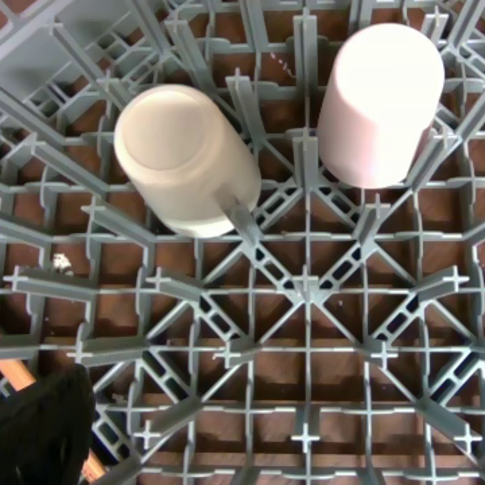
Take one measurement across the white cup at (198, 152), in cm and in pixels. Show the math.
Real span ≈ 5.9 cm
Opposite edges: (141, 193), (232, 128)
Span in pixels = √((232 - 141)² + (193 - 128)²) = 112 px
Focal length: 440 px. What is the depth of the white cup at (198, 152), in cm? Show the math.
Depth = focal length · real span / span in pixels = 440 · 5.9 / 112 = 23.2 cm
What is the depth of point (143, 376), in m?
0.291
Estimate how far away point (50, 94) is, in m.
0.333
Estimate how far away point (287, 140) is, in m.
0.321
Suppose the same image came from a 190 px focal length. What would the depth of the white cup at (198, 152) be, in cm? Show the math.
Depth = focal length · real span / span in pixels = 190 · 5.9 / 112 = 10.0 cm
